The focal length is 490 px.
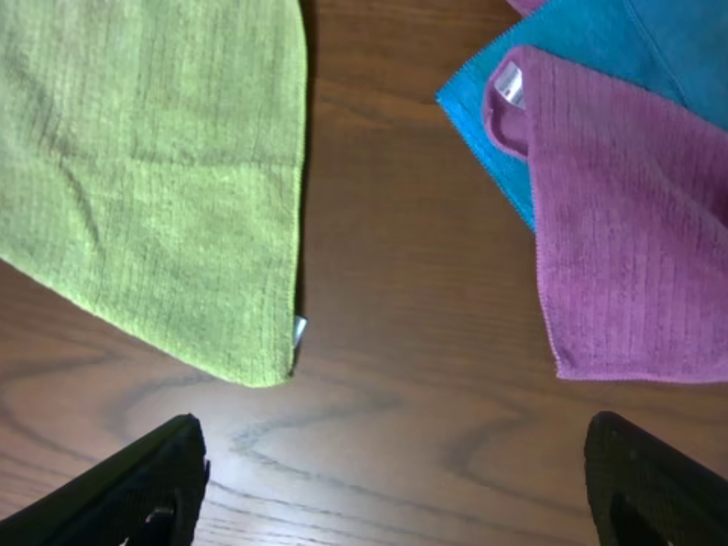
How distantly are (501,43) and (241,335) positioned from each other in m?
0.255

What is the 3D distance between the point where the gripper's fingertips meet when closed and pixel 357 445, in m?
0.241

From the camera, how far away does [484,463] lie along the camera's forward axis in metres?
0.311

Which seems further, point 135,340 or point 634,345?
point 135,340

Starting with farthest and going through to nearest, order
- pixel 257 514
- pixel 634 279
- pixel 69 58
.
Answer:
pixel 69 58 → pixel 257 514 → pixel 634 279

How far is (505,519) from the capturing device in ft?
1.006

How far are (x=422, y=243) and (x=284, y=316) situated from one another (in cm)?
10.2

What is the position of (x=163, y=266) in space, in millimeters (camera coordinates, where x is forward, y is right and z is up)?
(342, -136, 5)

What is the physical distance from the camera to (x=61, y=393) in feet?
1.155

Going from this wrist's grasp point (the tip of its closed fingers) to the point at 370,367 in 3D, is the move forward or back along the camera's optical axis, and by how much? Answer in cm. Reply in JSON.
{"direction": "forward", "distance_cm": 23.0}

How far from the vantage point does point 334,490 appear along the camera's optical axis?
322 millimetres

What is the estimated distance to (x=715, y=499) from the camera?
0.196 feet

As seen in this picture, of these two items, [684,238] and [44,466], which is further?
[44,466]

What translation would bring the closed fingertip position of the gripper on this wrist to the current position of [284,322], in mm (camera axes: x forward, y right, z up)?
(228, -56, 2)

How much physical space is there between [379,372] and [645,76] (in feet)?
0.814

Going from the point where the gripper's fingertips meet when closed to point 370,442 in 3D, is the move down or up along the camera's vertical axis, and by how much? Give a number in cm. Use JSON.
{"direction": "down", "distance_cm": 7.6}

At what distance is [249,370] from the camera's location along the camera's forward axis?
0.323m

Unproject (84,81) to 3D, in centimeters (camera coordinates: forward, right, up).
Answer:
(36.3, -20.2, 13.9)

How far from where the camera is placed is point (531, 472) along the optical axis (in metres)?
0.307

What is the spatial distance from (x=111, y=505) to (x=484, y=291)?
27.6 cm

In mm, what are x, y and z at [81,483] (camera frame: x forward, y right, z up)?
(69, -39, -29)

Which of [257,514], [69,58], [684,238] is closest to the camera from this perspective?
[684,238]

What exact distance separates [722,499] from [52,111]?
0.431m

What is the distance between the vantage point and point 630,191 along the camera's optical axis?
271mm

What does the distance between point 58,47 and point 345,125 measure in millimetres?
222

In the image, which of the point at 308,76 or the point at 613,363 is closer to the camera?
the point at 613,363

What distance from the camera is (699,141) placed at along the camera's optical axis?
0.894ft
